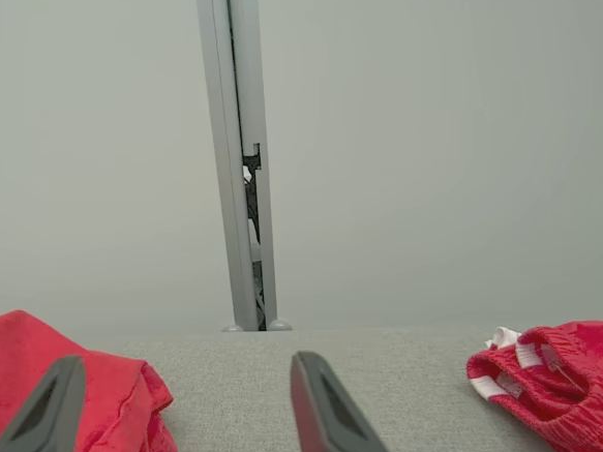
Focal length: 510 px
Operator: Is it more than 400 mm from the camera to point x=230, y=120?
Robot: Yes.
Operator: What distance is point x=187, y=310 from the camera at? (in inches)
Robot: 30.1 in.
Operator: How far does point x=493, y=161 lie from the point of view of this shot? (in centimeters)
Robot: 72.6 cm.
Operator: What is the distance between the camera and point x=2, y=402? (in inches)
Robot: 7.4 in.
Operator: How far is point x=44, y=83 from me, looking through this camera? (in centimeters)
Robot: 65.8 cm.
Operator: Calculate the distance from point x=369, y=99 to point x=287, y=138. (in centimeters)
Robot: 10.9 cm.
